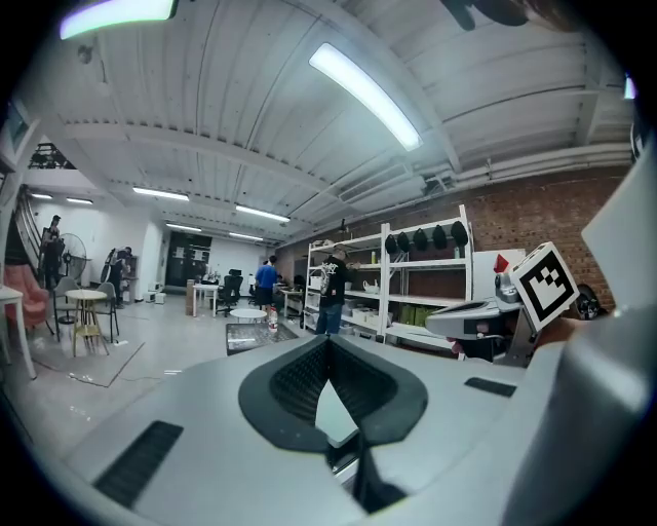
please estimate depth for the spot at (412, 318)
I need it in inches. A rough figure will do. About 74 inches.
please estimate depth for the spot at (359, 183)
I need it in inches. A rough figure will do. About 94 inches.
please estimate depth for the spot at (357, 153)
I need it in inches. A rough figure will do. About 77 inches.
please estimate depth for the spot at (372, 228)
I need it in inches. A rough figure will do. About 122 inches.
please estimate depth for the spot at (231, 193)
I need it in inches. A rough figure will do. About 123 inches.
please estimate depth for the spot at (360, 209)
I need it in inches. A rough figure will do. About 118 inches.
